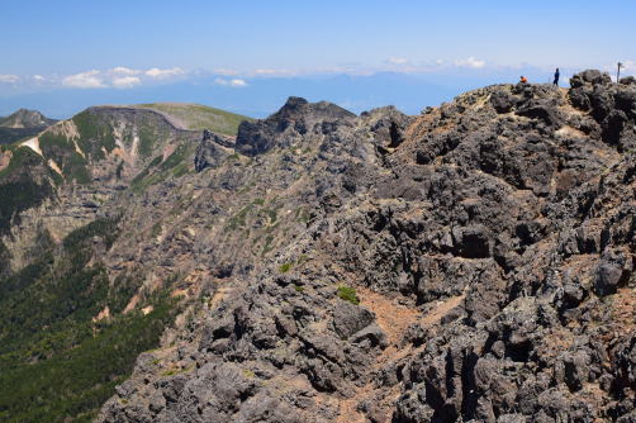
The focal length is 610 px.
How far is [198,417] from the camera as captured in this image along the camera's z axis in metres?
37.6

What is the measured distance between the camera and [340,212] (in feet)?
160

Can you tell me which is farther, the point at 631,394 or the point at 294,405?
the point at 294,405

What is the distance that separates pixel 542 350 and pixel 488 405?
10.0 feet

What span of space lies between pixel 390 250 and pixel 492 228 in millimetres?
7399

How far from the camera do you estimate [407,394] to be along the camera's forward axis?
1205 inches

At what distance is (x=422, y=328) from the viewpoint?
37890mm

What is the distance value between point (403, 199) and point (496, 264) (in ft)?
34.2

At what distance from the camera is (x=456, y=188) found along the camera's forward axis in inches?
1676

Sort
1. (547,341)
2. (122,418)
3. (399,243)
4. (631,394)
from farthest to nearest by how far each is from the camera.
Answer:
1. (122,418)
2. (399,243)
3. (547,341)
4. (631,394)

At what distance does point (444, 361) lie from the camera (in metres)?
27.7

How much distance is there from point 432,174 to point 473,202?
5.33 meters

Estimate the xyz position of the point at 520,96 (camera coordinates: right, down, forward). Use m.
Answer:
(15.42, -8.71, 46.13)

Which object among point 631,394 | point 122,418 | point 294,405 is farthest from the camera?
point 122,418

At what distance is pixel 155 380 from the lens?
54252mm

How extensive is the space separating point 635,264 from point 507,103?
81.6ft

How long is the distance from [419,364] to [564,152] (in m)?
19.0

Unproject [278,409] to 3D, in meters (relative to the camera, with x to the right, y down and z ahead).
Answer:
(-2.35, 11.81, 36.09)

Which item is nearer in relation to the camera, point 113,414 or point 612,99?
point 612,99

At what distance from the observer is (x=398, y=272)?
43.0 m

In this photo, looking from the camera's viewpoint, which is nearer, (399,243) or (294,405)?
(294,405)

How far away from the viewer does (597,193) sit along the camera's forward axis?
32.3 metres

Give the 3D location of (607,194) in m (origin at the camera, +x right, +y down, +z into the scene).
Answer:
(14.89, -0.88, 30.63)
